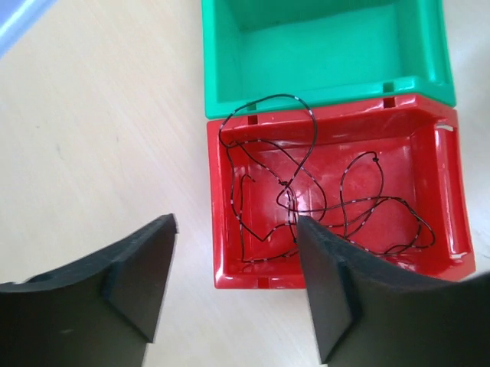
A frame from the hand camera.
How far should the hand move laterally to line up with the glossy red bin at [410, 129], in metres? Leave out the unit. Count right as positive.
0.134
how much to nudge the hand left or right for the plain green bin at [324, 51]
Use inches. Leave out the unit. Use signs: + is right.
3.1
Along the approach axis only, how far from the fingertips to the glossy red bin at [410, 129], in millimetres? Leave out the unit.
100
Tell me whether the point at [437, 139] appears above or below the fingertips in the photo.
above
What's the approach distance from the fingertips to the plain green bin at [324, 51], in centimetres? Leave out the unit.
19.0
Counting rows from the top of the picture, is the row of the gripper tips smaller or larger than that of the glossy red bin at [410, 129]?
larger
